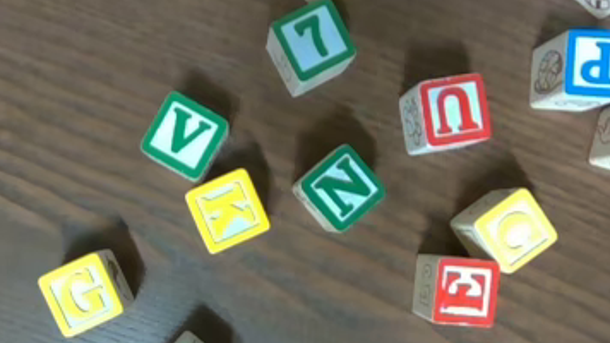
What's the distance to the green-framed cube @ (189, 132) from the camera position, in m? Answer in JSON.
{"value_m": 0.247}
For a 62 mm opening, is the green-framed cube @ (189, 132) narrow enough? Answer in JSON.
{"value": true}
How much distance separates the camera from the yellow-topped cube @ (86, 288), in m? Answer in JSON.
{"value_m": 0.249}
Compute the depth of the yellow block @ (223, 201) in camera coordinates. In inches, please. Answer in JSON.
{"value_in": 9.8}
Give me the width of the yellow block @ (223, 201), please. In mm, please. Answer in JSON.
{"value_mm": 29}
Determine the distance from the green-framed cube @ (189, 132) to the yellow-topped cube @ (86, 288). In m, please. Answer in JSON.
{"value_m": 0.083}
